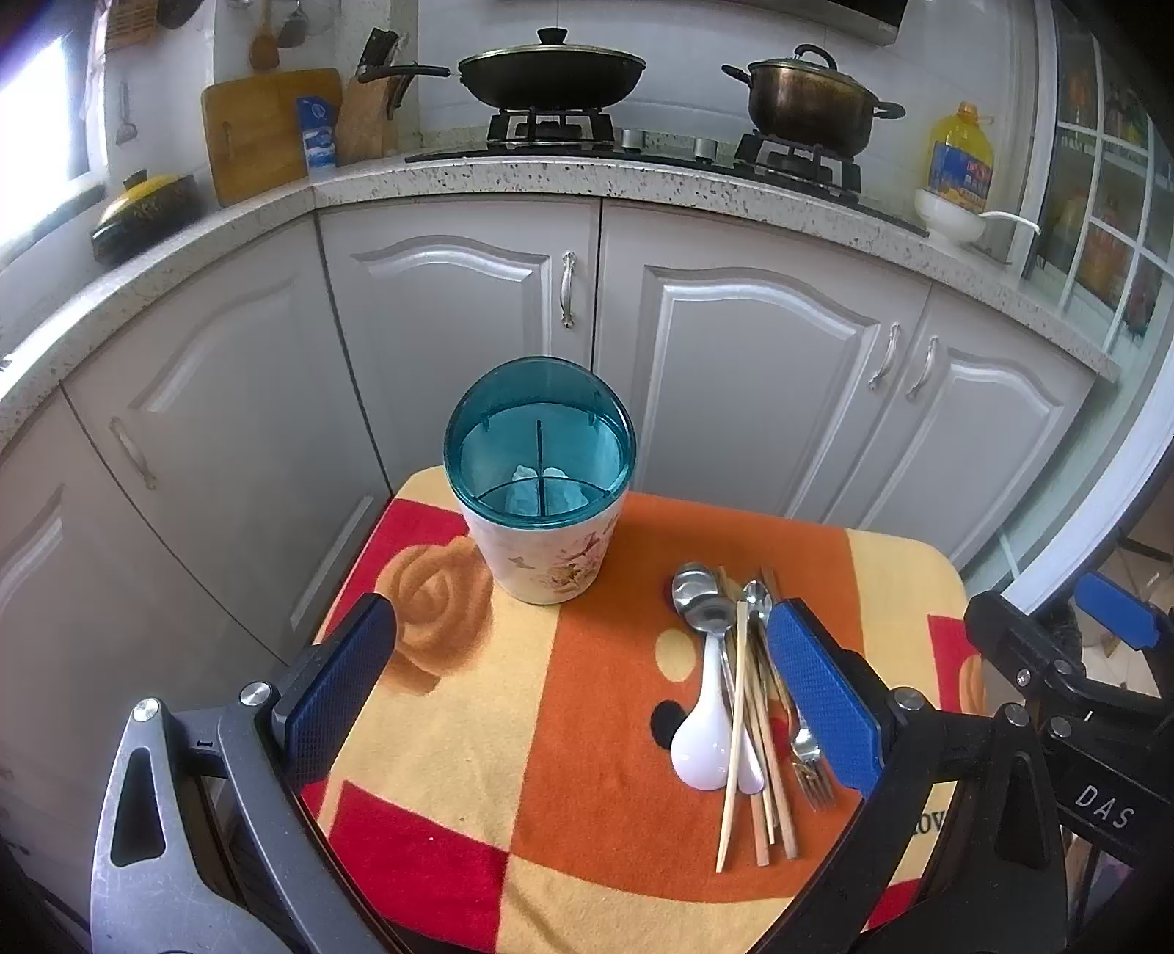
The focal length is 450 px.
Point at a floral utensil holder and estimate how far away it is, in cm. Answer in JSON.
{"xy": [547, 528], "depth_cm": 25.0}
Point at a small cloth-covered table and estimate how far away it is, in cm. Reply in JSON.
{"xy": [587, 734], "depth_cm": 26.8}
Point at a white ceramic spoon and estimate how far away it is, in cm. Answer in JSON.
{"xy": [704, 734], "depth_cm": 25.7}
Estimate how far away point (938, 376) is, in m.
0.50
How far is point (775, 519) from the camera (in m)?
0.40
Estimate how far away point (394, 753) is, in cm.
24.7
